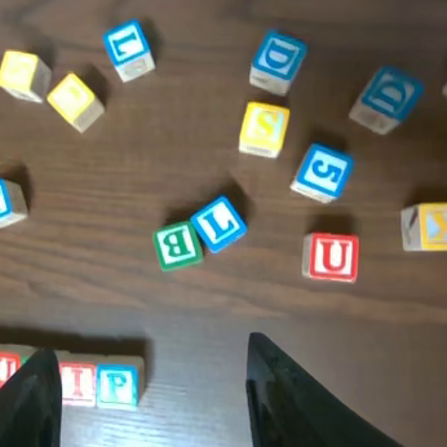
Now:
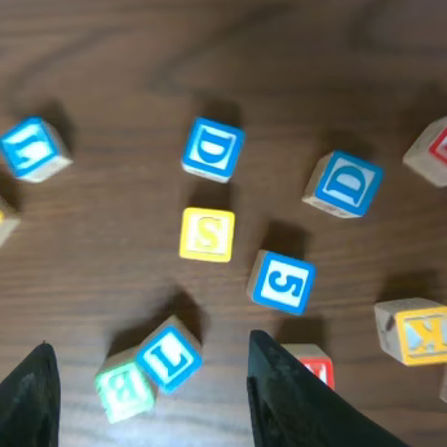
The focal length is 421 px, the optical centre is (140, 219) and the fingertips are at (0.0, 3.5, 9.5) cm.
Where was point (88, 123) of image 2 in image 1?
[173, 39]
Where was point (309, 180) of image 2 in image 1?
[356, 100]
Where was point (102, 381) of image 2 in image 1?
[159, 237]
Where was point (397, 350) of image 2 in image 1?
[417, 240]
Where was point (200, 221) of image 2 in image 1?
[260, 114]
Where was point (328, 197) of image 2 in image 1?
[373, 104]
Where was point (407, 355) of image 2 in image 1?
[425, 243]
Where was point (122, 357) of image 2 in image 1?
[177, 225]
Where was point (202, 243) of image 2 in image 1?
[260, 132]
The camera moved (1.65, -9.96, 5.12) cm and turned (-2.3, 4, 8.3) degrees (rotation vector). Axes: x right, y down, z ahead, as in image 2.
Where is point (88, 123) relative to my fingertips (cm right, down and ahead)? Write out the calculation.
In image 1: (173, 39)
Lens distortion: small
Without the rotation = (173, 39) rotated by (2.3, -4, -8.3) degrees = (116, 18)
Disparity in y = 18 - 123 = -105 px
Pixels from centre = 18 - 219 = -201 px
Depth = (focal length * move down - pixels from centre * move ahead) / disparity = (421 * (-9.96) - (-201) * 5.12) / (-105) = (-4193.16 - (-1029.12)) / (-105) = -3164.04 / (-105) = 30.1 cm
Right of the camera = (x - centre x) * depth / focal length = (88 - 140) * 30.1 / 421 = -3.7 cm
Down from the camera = (y - centre y) * depth / focal length = (123 - 219) * 30.1 / 421 = -6.9 cm
Offset = (right, down, depth) - fingertips = (-3.7, -6.9, 30.1) - (0.0, 3.5, 9.5) = (-3.7, -10.4, 20.6) cm
If I closed now, would that point be between the fingertips? no
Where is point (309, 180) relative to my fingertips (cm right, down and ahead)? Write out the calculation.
In image 1: (356, 100)
Lens distortion: small
Without the rotation = (356, 100) rotated by (2.3, -4, -8.3) degrees = (303, 58)
Disparity in y = 58 - 180 = -122 px
Pixels from centre = 58 - 219 = -161 px
Depth = (focal length * move down - pixels from centre * move ahead) / disparity = (421 * (-9.96) - (-161) * 5.12) / (-122) = (-4193.16 - (-824.32)) / (-122) = -3368.84 / (-122) = 27.6 cm
Right of the camera = (x - centre x) * depth / focal length = (309 - 140) * 27.6 / 421 = 11.1 cm
Down from the camera = (y - centre y) * depth / focal length = (180 - 219) * 27.6 / 421 = -2.6 cm
Offset = (right, down, depth) - fingertips = (11.1, -2.6, 27.6) - (0.0, 3.5, 9.5) = (11.1, -6.1, 18.1) cm
If I closed now, would that point be between the fingertips? no
